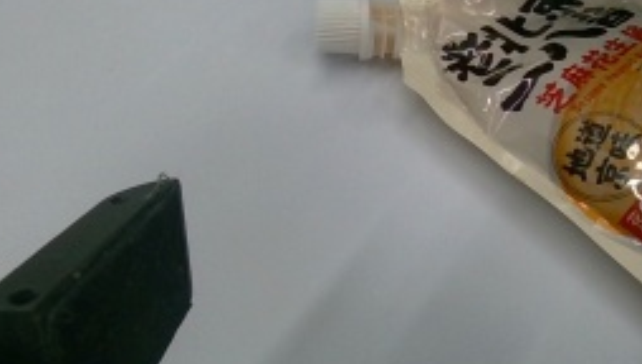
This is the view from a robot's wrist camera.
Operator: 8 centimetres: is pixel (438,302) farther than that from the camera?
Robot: yes
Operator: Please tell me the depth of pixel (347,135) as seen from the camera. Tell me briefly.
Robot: Pixel (347,135) sits about 19.7 centimetres away.
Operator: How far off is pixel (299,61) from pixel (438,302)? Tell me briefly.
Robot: About 11.8 centimetres, straight-line.
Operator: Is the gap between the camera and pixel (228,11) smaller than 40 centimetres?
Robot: yes
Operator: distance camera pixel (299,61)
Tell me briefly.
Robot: Roughly 22.6 centimetres from the viewpoint.
